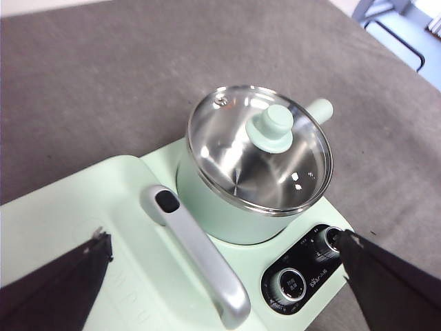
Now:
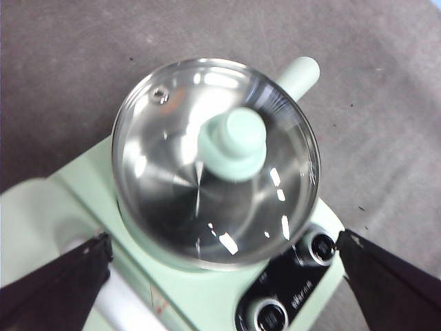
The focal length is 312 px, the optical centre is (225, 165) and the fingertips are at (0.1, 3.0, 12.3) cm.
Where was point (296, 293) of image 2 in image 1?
[314, 277]
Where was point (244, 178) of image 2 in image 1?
[276, 152]
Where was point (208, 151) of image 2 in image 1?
[253, 132]
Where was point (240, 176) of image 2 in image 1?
[273, 149]
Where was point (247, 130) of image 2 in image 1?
[281, 116]
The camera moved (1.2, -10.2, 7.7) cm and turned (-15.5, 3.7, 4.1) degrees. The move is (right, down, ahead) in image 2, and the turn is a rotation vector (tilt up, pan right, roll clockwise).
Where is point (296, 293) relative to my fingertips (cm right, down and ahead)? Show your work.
In image 1: (314, 277)
Lens distortion: small
With the camera's turn undone = (314, 277) rotated by (15.5, -3.7, -4.1) degrees = (293, 182)
Disparity in y = 182 - 293 = -111 px
Pixels from centre = 182 - 165 = 17 px
Depth = (focal length · move down - pixels from centre · move ahead) / disparity = (312 · (-10.2) - 17 · 7.7) / (-111) = (-3182.4 - 130.9) / (-111) = -3313.3 / (-111) = 29.8 cm
Right of the camera = (x - centre x) · depth / focal length = (296 - 225) · 29.8 / 312 = 6.8 cm
Down from the camera = (y - centre y) · depth / focal length = (293 - 165) · 29.8 / 312 = 12.2 cm
From the fingertips = (right, down, depth) - fingertips = (6.8, 12.2, 29.8) - (0.1, 3.0, 12.3) = (6.7, 9.2, 17.5) cm
Between the fingers? no
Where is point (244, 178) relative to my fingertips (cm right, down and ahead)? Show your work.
In image 1: (276, 152)
Lens distortion: small
With the camera's turn undone = (276, 152) rotated by (15.5, -3.7, -4.1) degrees = (253, 62)
Disparity in y = 62 - 178 = -116 px
Pixels from centre = 62 - 165 = -103 px
Depth = (focal length · move down - pixels from centre · move ahead) / disparity = (312 · (-10.2) - (-103) · 7.7) / (-116) = (-3182.4 - (-793.1)) / (-116) = -2389.3 / (-116) = 20.6 cm
Right of the camera = (x - centre x) · depth / focal length = (244 - 225) · 20.6 / 312 = 1.3 cm
Down from the camera = (y - centre y) · depth / focal length = (178 - 165) · 20.6 / 312 = 0.9 cm
From the fingertips = (right, down, depth) - fingertips = (1.3, 0.9, 20.6) - (0.1, 3.0, 12.3) = (1.2, -2.1, 8.3) cm
Between the fingers? no
